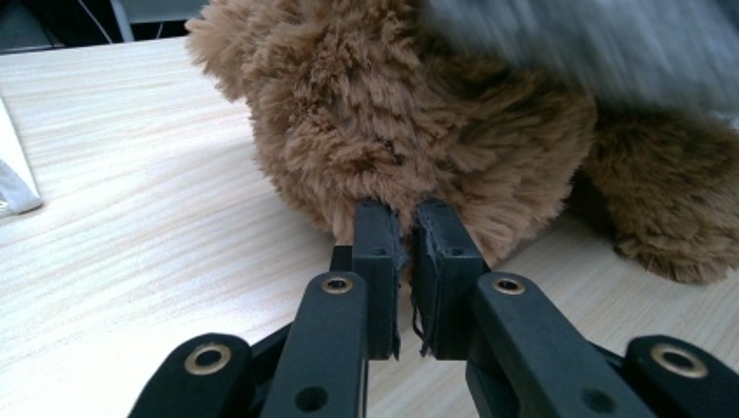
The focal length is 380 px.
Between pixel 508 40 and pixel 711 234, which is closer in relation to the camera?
pixel 508 40

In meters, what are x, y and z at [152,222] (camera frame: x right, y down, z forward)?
(-0.102, 0.006, 0.176)

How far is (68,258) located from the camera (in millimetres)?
156

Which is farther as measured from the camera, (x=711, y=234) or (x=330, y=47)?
(x=711, y=234)

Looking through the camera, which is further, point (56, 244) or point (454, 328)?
point (56, 244)

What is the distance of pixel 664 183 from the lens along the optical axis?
15.9 cm

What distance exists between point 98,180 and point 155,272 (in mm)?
81

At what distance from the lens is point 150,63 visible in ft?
1.056

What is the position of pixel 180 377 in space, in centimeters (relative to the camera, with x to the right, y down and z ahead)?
(-2.7, 2.4, 5.4)

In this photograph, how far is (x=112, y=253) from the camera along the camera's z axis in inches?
6.30

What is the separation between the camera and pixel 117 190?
19.2cm

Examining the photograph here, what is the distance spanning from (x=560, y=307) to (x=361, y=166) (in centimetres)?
11.2

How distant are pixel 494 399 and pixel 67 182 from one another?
0.224m

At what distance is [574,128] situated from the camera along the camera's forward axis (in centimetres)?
10.5

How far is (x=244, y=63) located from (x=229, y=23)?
0.072ft

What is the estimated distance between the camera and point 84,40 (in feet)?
4.936

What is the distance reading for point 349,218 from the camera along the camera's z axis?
0.108 meters
